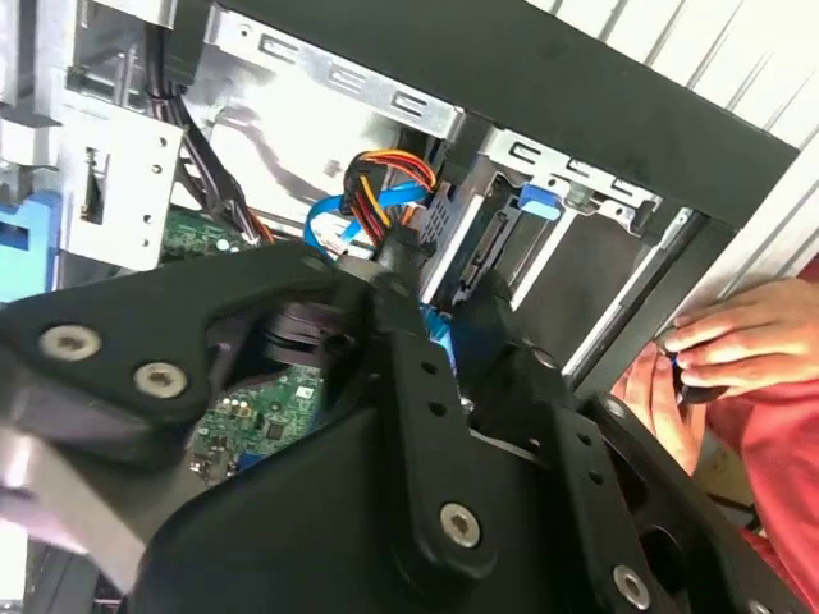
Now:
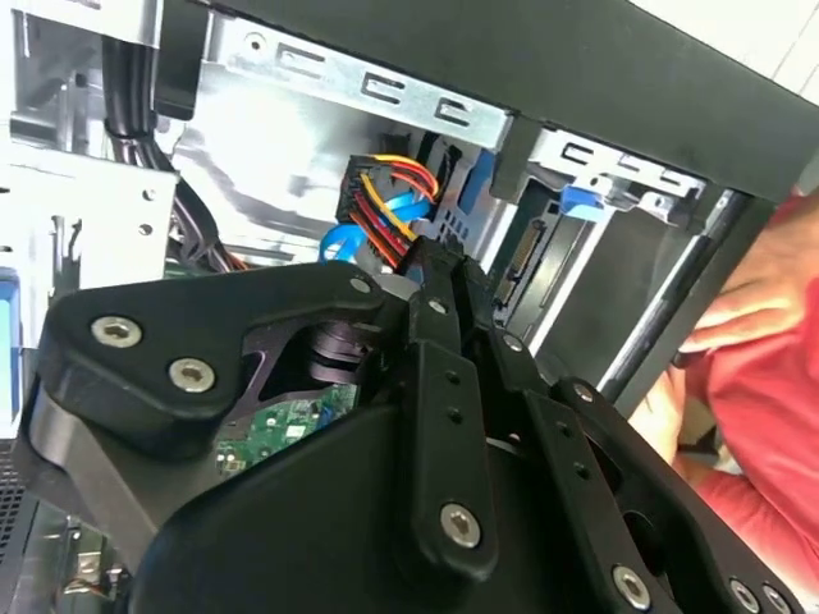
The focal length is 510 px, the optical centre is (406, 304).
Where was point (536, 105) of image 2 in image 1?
[482, 104]
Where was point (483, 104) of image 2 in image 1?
[434, 99]
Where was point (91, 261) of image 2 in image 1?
[116, 189]
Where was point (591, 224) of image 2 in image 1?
[553, 223]
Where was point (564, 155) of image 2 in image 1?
[513, 152]
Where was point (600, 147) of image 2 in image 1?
[547, 149]
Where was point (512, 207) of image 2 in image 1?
[479, 198]
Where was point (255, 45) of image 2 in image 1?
[244, 33]
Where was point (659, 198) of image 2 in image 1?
[620, 208]
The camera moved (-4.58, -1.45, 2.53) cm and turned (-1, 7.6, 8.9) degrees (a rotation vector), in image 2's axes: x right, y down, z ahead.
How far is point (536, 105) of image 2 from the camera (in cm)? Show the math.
Match in image 1: (482, 104)
Lens distortion: small
Without the rotation = (482, 104) rotated by (1, -7.6, -8.9) degrees = (382, 91)
Disparity in x = 382 − 536 = -154 px
Pixels from centre = 382 − 406 = -24 px
Depth = (focal length × move right − pixels from centre × move ahead) / disparity = (510 × (-4.58) − (-24) × 2.53) / (-154) = (-2335.8 − (-60.72)) / (-154) = -2275.08 / (-154) = 14.8 cm
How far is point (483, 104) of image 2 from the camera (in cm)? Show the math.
Match in image 1: (434, 99)
Lens distortion: small
Without the rotation = (434, 99) rotated by (1, -7.6, -8.9) degrees = (333, 91)
Disparity in x = 333 − 483 = -150 px
Pixels from centre = 333 − 406 = -73 px
Depth = (focal length × move right − pixels from centre × move ahead) / disparity = (510 × (-4.58) − (-73) × 2.53) / (-150) = (-2335.8 − (-184.69)) / (-150) = -2151.11 / (-150) = 14.3 cm
